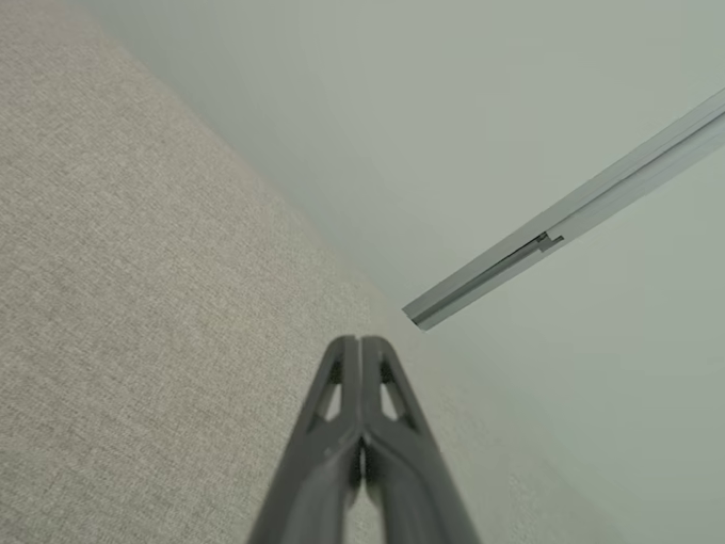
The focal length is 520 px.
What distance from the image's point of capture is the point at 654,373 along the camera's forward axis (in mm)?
882

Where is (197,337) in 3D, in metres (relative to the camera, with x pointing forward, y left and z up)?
(0.257, 0.081, -0.033)

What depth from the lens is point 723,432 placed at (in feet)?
3.070

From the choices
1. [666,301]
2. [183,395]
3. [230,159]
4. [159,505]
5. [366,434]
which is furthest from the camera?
[666,301]

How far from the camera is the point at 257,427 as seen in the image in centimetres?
25.0

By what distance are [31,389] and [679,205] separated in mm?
812

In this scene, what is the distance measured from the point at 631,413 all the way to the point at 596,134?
0.534 metres

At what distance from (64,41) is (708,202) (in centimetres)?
79.1

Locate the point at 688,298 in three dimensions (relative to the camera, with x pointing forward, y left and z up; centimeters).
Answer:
(80.8, -51.8, -4.1)

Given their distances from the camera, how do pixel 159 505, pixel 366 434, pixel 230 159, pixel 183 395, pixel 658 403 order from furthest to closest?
pixel 658 403, pixel 230 159, pixel 183 395, pixel 159 505, pixel 366 434

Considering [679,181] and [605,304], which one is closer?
[679,181]

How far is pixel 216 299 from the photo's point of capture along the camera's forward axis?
287 millimetres

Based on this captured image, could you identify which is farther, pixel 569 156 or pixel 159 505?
pixel 569 156

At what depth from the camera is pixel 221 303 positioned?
0.943 feet

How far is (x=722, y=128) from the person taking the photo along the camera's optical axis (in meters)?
0.686

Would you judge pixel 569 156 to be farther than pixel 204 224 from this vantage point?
Yes

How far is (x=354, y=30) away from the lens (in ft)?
2.122

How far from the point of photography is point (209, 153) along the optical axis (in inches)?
15.85

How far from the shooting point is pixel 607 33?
0.635 metres

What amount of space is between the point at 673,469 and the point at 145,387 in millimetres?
1109

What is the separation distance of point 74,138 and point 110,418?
0.164 meters

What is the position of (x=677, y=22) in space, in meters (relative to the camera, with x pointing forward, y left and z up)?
(0.625, -0.377, 0.298)

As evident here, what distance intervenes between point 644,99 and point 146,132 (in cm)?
61.1
